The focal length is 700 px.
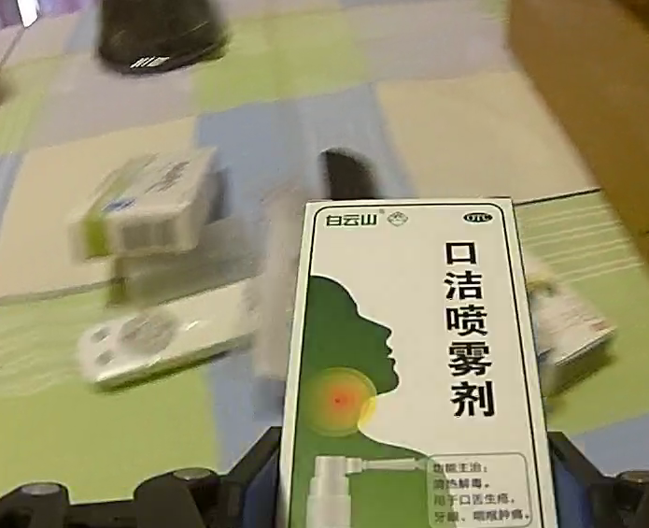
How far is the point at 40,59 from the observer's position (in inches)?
25.44

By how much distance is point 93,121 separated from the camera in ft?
1.80

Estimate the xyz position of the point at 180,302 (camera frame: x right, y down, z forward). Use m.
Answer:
(-0.078, 0.020, 0.373)

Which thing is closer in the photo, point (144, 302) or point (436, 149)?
point (144, 302)

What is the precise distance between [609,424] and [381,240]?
203mm

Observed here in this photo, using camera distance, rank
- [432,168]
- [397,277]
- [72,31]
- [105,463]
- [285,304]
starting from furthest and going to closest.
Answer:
[72,31] > [432,168] > [285,304] > [105,463] > [397,277]

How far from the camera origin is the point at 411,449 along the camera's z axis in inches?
5.14

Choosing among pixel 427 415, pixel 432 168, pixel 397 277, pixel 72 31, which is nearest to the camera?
pixel 427 415

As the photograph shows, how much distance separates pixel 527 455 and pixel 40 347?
1.046ft

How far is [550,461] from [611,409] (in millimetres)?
214

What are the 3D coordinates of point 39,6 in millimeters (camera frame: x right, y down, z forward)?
(-684, -597, 1465)

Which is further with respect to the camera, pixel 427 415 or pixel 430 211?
pixel 430 211

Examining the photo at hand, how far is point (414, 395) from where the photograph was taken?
13.8 centimetres

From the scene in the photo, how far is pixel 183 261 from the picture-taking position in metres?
0.38

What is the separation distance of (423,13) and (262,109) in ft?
0.75

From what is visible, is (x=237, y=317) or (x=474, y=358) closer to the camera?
(x=474, y=358)

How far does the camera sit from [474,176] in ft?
1.51

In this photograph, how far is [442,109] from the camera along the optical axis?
0.52 m

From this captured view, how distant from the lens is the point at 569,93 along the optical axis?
0.46 metres

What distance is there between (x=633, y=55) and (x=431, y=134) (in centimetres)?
17.6

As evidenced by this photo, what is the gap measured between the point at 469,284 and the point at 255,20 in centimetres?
57.6

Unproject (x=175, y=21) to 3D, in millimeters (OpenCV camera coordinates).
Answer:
(-137, -214, 587)

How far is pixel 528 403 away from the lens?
0.13m
